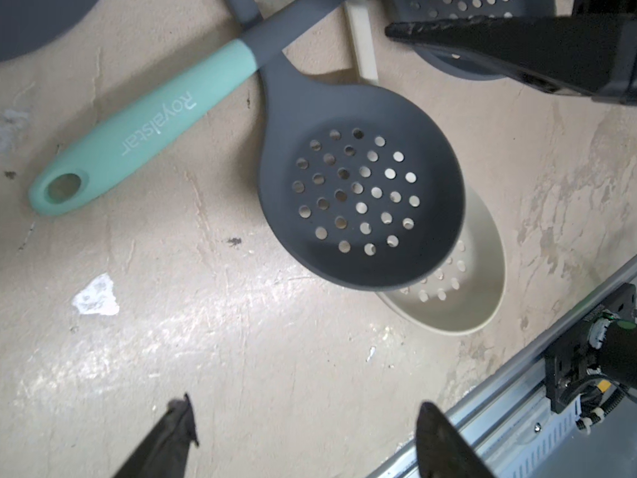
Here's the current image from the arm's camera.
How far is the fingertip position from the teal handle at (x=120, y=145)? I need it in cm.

11.1 centimetres.

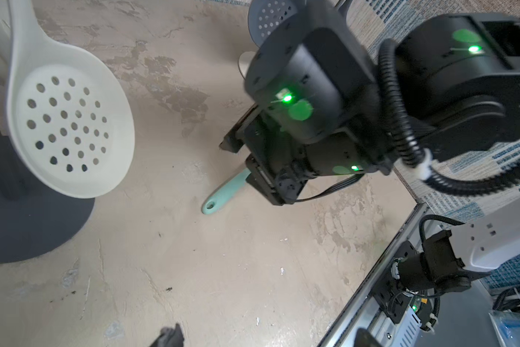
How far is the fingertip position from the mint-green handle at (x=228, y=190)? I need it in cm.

28.0 centimetres.

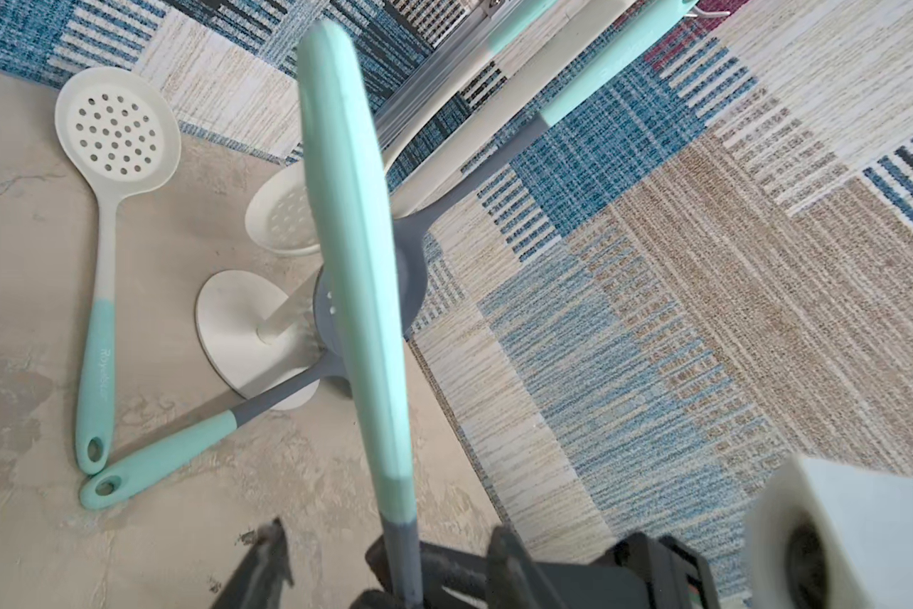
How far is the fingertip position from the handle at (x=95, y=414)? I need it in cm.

26.4 centimetres.

